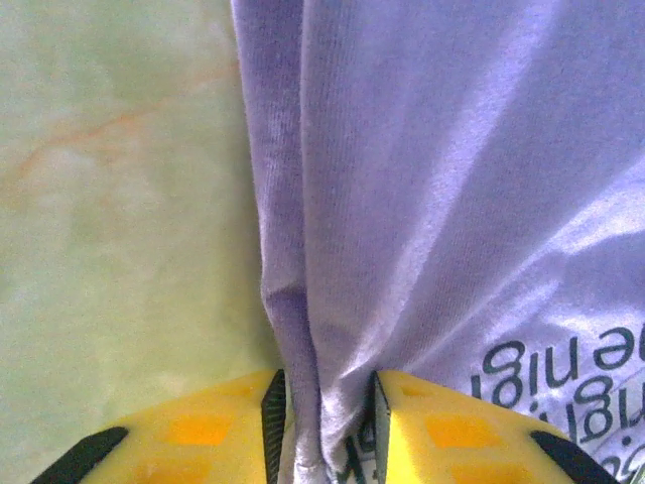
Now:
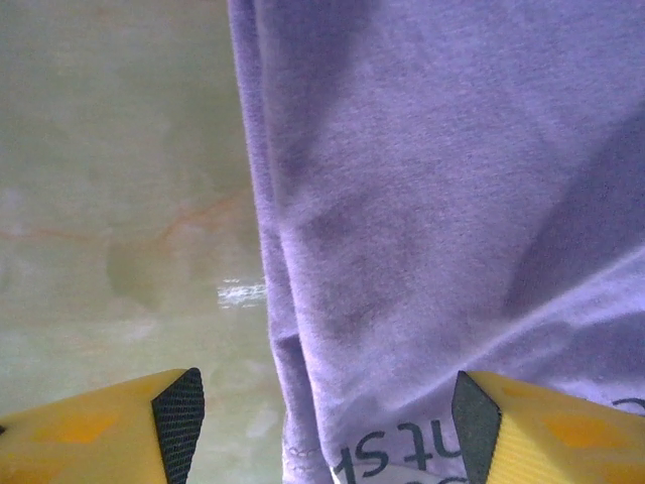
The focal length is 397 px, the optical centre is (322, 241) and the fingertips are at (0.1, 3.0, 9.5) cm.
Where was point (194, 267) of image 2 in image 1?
[78, 224]
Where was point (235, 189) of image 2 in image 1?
[149, 97]
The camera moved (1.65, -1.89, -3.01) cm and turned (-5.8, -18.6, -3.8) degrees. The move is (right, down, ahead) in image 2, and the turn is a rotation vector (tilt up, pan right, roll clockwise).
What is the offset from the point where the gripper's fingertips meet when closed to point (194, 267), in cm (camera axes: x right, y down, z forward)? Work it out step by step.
In image 1: (78, 224)
Lens distortion: small
Corrected for the turn = (78, 224) rotated by (5.8, 18.6, 3.8) degrees = (232, 177)
Disparity in y = 177 − 267 = -90 px
Pixels from centre = 177 − 241 = -64 px
Depth = (focal length × move down − pixels from centre × move ahead) / disparity = (397 × (-1.89) − (-64) × (-3.01)) / (-90) = (-750.33 − 192.64) / (-90) = -942.97 / (-90) = 10.5 cm
Right of the camera = (x − centre x) × depth / focal length = (194 − 322) × 10.5 / 397 = -3.4 cm
Down from the camera = (y − centre y) × depth / focal length = (267 − 241) × 10.5 / 397 = 0.7 cm
Offset = (right, down, depth) − fingertips = (-3.4, 0.7, 10.5) − (0.1, 3.0, 9.5) = (-3.5, -2.3, 1.0) cm
Between the fingers? no
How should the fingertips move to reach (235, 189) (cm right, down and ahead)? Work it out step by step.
In image 1: (149, 97)
Lens distortion: small
Corrected for the turn = (149, 97) rotated by (5.8, 18.6, 3.8) degrees = (294, 56)
Disparity in y = 56 − 189 = -133 px
Pixels from centre = 56 − 241 = -185 px
Depth = (focal length × move down − pixels from centre × move ahead) / disparity = (397 × (-1.89) − (-185) × (-3.01)) / (-133) = (-750.33 − 556.85) / (-133) = -1307.18 / (-133) = 9.8 cm
Right of the camera = (x − centre x) × depth / focal length = (235 − 322) × 9.8 / 397 = -2.1 cm
Down from the camera = (y − centre y) × depth / focal length = (189 − 241) × 9.8 / 397 = -1.3 cm
Offset = (right, down, depth) − fingertips = (-2.1, -1.3, 9.8) − (0.1, 3.0, 9.5) = (-2.2, -4.3, 0.3) cm
Between the fingers? no
